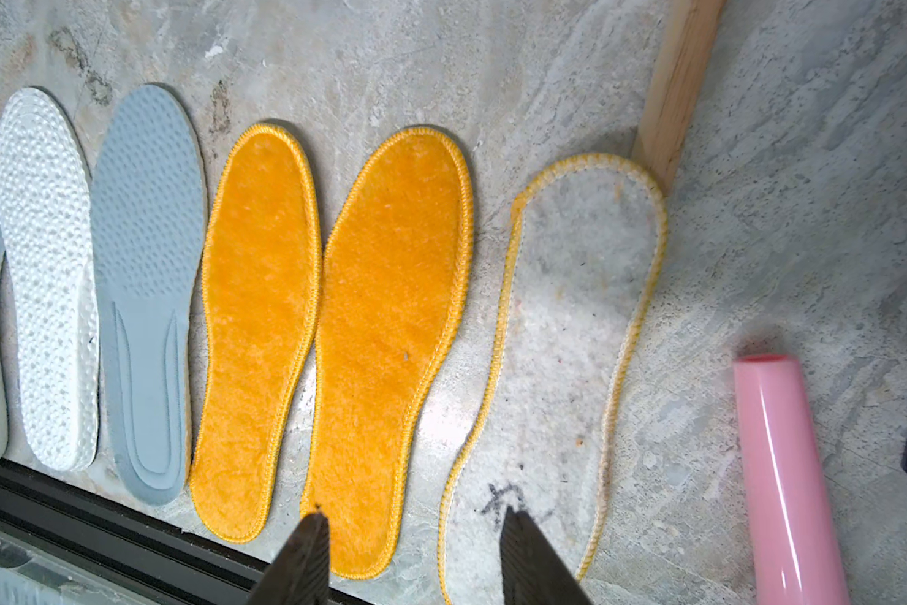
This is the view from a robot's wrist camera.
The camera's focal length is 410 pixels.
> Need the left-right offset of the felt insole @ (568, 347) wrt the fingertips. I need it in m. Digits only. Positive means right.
0.076
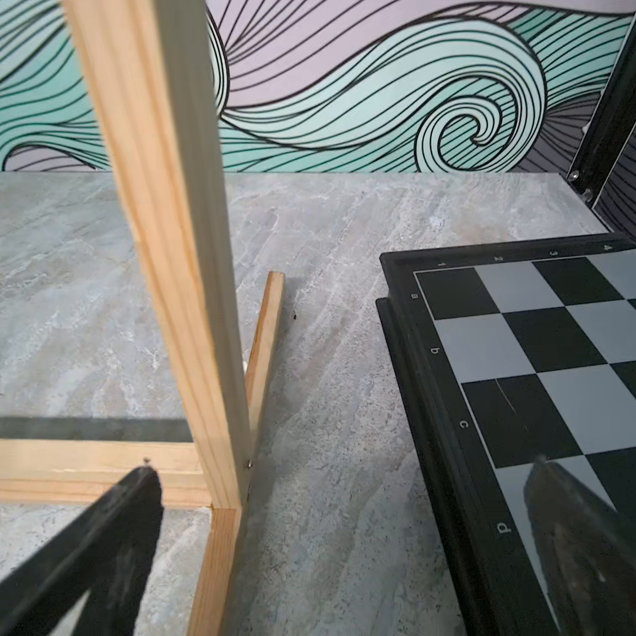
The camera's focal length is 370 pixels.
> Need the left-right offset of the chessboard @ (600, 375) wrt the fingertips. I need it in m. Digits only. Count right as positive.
0.132
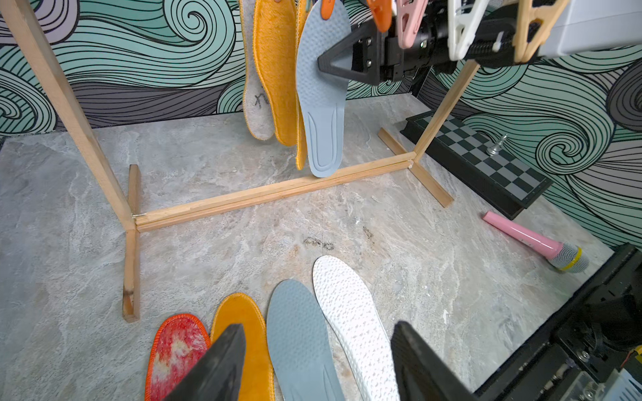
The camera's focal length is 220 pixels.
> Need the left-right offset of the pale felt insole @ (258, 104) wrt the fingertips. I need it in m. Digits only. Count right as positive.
-0.101
